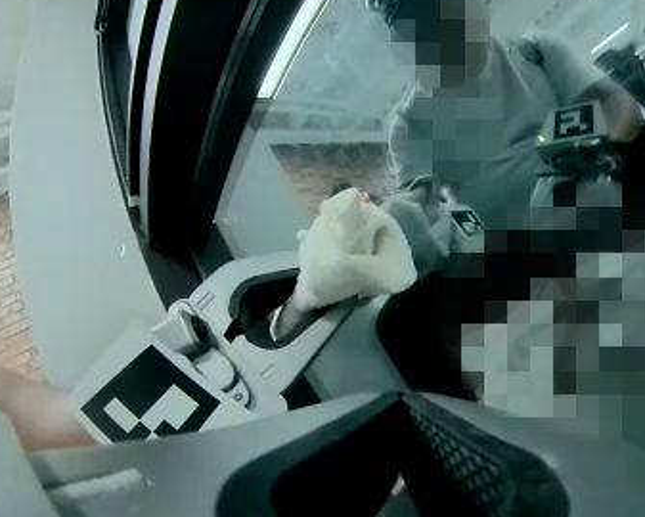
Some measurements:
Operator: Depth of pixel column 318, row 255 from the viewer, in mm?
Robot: About 186 millimetres
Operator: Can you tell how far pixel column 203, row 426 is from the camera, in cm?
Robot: About 14.2 centimetres
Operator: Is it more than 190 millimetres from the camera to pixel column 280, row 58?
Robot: Yes
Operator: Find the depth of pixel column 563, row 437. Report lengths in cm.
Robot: About 5.2 centimetres
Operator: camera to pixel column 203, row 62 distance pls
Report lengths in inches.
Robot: About 12.8 inches
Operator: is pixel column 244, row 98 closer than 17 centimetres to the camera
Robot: No
